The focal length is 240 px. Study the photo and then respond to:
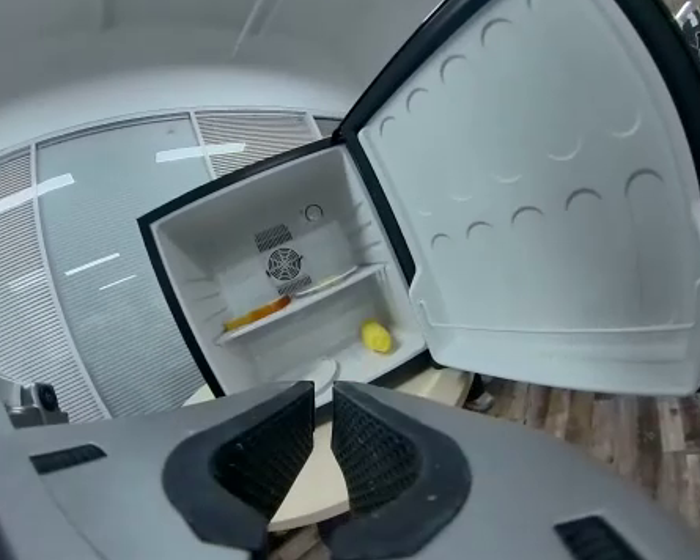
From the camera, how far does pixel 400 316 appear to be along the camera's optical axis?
0.497 metres

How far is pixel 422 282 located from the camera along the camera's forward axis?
0.345 m

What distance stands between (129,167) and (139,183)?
0.455 ft

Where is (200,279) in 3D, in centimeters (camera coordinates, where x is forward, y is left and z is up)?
(44.6, 31.6, -0.1)

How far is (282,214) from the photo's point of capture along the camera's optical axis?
0.571 metres

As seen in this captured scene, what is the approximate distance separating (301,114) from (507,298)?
246.0 centimetres

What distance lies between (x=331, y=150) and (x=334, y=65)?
3.248 meters

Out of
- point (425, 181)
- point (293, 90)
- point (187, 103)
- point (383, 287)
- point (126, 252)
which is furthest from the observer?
point (293, 90)

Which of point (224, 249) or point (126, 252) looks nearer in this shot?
point (224, 249)

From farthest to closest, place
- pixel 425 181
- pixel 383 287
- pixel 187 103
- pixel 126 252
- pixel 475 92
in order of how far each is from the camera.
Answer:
pixel 187 103
pixel 126 252
pixel 383 287
pixel 425 181
pixel 475 92

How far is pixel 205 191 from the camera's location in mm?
339

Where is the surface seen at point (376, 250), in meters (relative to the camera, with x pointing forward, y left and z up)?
(0.472, -0.054, 0.058)

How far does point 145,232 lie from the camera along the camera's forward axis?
317 mm

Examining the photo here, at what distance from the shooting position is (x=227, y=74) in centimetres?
152.0

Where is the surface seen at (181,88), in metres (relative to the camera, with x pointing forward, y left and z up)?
(1.265, 1.293, 1.514)

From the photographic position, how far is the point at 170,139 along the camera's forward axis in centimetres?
121.2

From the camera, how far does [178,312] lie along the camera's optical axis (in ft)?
1.106

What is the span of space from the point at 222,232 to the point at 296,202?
19.7cm

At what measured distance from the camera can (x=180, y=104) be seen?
1.259 m

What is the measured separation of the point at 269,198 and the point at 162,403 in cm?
135.4

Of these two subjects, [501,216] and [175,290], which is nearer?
[501,216]

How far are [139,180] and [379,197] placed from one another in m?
1.604

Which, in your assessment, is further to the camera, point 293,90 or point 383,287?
point 293,90
